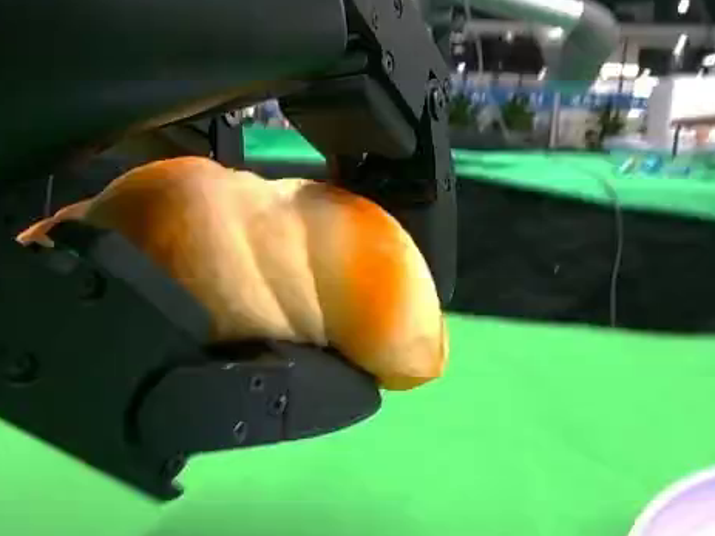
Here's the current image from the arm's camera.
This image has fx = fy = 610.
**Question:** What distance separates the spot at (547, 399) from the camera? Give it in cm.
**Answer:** 33.2 cm

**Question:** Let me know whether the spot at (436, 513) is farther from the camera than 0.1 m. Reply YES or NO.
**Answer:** YES

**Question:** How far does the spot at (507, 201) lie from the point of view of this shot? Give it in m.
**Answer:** 0.724 m

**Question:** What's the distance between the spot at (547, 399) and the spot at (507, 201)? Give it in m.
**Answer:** 0.426 m

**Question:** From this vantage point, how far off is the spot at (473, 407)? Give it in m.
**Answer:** 0.320 m

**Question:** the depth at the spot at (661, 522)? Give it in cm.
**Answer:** 19.1 cm

